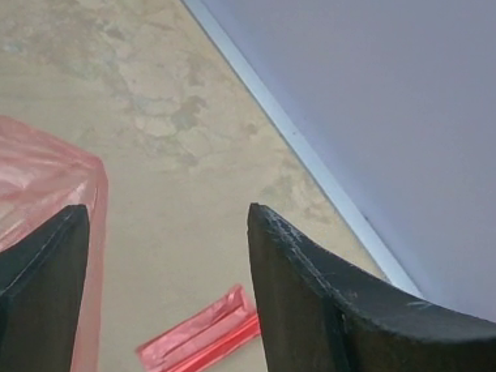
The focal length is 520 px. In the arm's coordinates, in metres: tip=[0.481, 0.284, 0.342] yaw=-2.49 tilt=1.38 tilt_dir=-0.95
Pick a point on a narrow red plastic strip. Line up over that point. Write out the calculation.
Narrow red plastic strip: pixel (212, 334)
Going straight down, the gripper lands at: (94, 356)
Error right in the image ≈ 0.101 m
Error up in the image ≈ 0.022 m
Image right, in the arm's axes = (cos(yaw), sin(yaw)) = (cos(-2.49), sin(-2.49)) = (-0.795, -0.606)
Image up, in the arm's axes = (-sin(yaw), cos(yaw)) = (0.606, -0.795)
Move = error right × image right + error up × image up = 0.101 × (-0.795, -0.606) + 0.022 × (0.606, -0.795) = (-0.067, -0.079) m
Target = tip + move = (0.481, 0.284) + (-0.067, -0.079) = (0.414, 0.205) m
Length of the move = √((-0.067)² + (-0.079)²) = 0.104 m
Lined up before the move (within 0.02 m)? 0.104 ≥ 0.02, so no
